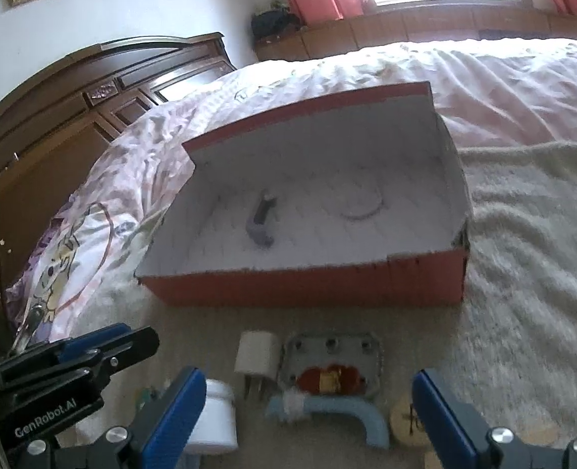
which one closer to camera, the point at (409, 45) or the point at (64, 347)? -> the point at (64, 347)
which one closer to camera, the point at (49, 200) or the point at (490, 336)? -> the point at (490, 336)
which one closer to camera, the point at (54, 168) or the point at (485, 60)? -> the point at (485, 60)
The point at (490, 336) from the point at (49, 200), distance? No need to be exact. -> ~110 cm
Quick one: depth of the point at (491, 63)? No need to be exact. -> ~38 cm
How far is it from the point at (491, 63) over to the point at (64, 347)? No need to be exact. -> ~65 cm
